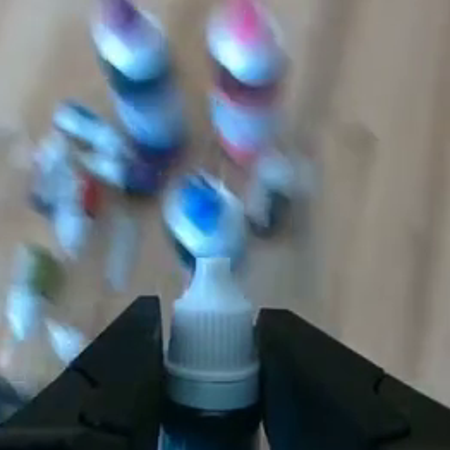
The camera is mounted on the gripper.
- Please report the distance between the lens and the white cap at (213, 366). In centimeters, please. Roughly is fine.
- roughly 9 centimeters
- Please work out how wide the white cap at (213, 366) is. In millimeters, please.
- roughly 14 millimeters
